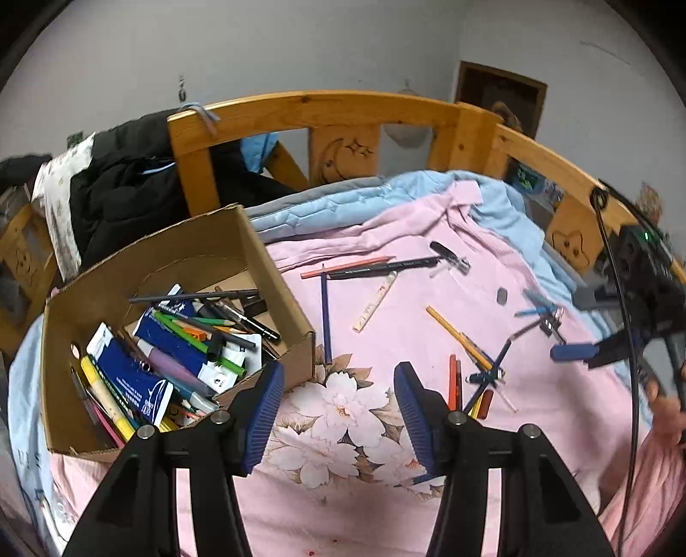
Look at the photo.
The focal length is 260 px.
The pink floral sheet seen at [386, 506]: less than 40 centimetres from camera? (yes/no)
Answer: Yes.
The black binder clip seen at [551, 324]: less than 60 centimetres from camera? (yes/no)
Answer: Yes.
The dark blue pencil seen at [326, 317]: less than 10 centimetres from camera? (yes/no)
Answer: No.
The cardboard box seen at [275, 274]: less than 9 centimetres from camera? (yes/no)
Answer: No.
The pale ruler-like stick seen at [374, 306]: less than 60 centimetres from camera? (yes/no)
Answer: Yes.
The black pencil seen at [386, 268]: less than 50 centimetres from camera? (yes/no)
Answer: Yes.
